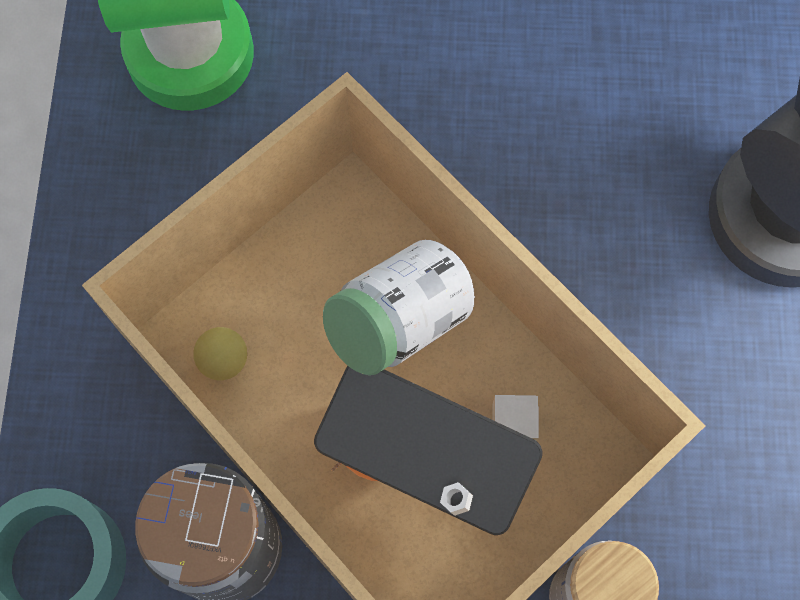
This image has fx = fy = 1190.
> Give your best guess for how wide the jar at x=398, y=307 is. Measure in centimetres.
Roughly 6.6 centimeters
> Is the ball at x=220, y=353 more than 2.3 centimeters in width?
Yes
> Edge to edge, how wide is the phone at x=428, y=447 in centimetres?
Roughly 7.5 centimeters
> Determine the length of the jar at x=398, y=307. Measure in centimetres.
Roughly 11.2 centimeters
> i need the depth for the block at x=517, y=413
Measure in centimetres.
Roughly 92.3 centimeters
